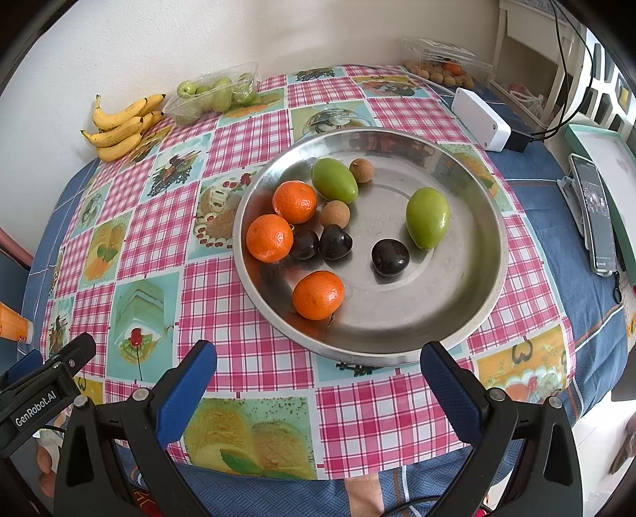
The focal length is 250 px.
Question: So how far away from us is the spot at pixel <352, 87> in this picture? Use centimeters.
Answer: 33.3 cm

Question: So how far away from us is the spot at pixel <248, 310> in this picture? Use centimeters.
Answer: 20.0 cm

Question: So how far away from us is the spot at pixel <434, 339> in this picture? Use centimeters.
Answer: 14.6 cm

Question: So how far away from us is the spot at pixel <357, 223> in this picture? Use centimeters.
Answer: 22.0 cm

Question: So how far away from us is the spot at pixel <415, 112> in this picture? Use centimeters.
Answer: 28.7 cm

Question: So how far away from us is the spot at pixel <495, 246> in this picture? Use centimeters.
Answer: 16.2 cm

